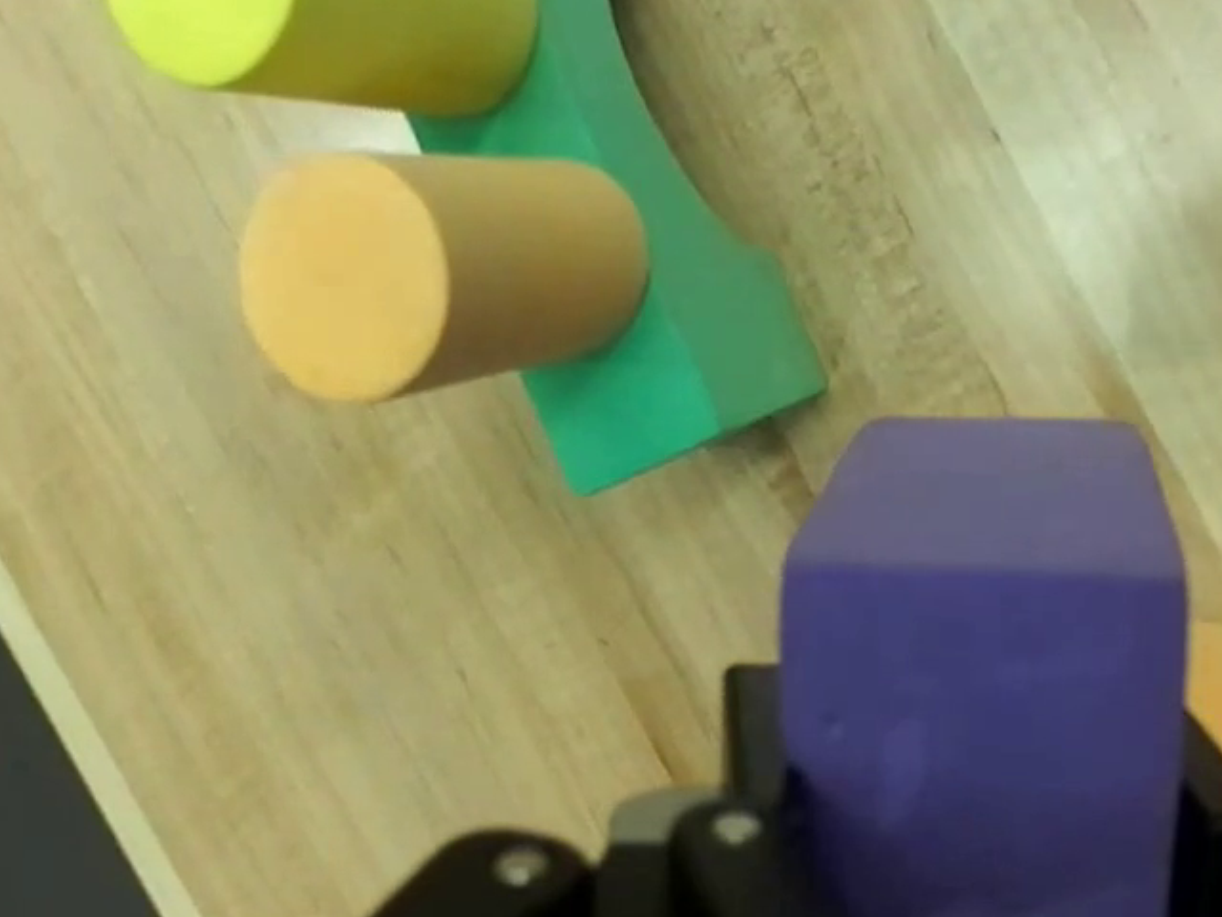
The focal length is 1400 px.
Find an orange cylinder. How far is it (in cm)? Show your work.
Pixel: (449, 276)
Edge pixels: (441, 386), (446, 157)
Span in the image = sqrt((446 - 441)**2 + (386 - 157)**2) = 229 px
True span ~ 3.5 cm
Distance from the camera = focal length * true span / span in the image = 1400 * 3.5 / 229 = 21.4 cm
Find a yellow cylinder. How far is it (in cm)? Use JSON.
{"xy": [331, 6], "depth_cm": 21.5}
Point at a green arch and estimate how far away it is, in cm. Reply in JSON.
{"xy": [697, 350], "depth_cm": 28.2}
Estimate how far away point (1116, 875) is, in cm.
13.6
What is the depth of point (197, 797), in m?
0.465
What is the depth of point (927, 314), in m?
0.333
